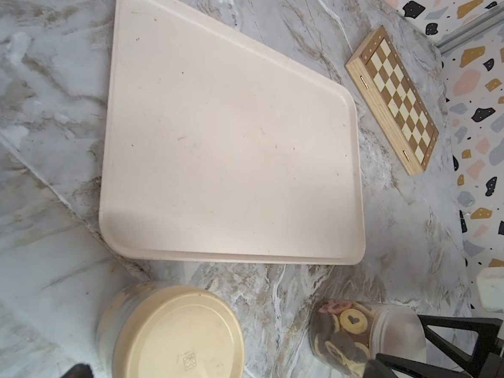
Which direction, left or right as seen in the image, should the jar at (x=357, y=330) be nudged to get it closer to the beige lid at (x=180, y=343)? left
Would the lens need a shorter focus distance for the jar than for the beige lid? no
An arm moving in from the image's left side grabs the first object it reaches horizontally. Which is it, the beige lid or the jar? the beige lid
Pulled directly away from the camera, would the beige lid lead the way ahead of the jar? no
